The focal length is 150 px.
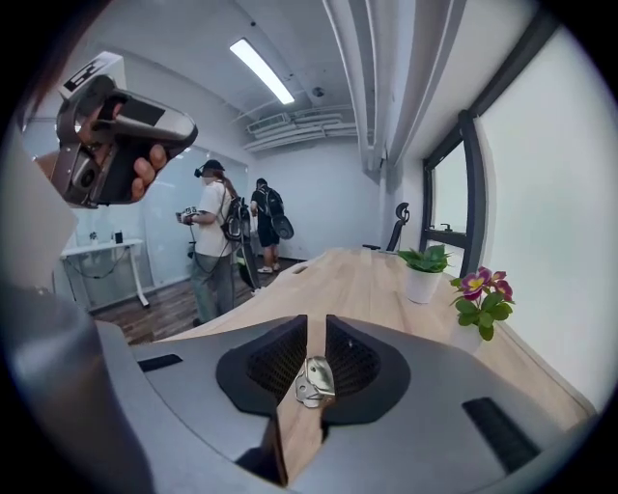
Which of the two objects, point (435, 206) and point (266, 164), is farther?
point (266, 164)

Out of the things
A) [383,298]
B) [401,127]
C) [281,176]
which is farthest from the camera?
[281,176]

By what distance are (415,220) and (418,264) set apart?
1.53m

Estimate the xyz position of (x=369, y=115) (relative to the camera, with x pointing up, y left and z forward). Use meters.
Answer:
(2.325, -0.999, 1.994)

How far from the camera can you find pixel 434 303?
0.33m

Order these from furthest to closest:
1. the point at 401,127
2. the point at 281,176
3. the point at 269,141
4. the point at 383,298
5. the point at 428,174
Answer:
the point at 281,176 → the point at 269,141 → the point at 428,174 → the point at 401,127 → the point at 383,298

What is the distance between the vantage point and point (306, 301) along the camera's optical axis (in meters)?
0.38

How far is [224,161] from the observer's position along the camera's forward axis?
8.555ft

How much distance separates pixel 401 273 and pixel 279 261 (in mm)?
3057

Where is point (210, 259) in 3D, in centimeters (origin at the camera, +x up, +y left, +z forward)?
(-11.1, 81.8, 102.5)

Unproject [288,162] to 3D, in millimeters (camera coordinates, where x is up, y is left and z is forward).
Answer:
(1902, 577, 3063)

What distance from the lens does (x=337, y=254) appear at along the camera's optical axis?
1.01 m

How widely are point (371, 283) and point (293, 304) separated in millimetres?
300

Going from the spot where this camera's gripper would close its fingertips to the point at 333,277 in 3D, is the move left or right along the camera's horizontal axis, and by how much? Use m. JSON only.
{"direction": "right", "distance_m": 0.087}

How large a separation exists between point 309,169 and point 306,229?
4.287 ft

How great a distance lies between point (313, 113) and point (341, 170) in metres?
1.26

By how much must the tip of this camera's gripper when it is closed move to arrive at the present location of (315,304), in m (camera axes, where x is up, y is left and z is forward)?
(-0.104, -0.012, 0.263)

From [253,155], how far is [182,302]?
139.36 inches

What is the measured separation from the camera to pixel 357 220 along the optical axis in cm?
277.1

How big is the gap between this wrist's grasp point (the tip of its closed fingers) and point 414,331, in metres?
0.29

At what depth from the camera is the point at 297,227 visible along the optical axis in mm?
3239

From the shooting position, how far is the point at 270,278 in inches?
98.66

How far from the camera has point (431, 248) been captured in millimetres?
356

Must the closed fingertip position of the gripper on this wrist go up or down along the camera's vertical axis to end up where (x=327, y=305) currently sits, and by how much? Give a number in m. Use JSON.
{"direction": "down", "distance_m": 0.105}

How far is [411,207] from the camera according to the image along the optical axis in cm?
147.8

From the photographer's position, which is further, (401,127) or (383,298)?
(401,127)

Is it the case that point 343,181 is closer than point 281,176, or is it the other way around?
point 343,181
